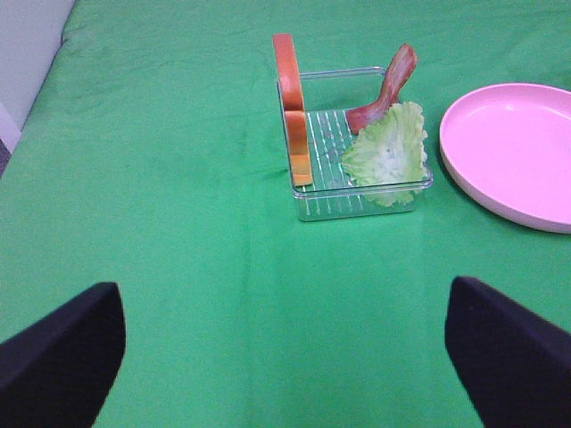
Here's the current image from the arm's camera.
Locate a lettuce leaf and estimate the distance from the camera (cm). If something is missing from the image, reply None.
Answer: (388, 154), 48 centimeters
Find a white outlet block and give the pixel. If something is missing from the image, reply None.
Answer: None
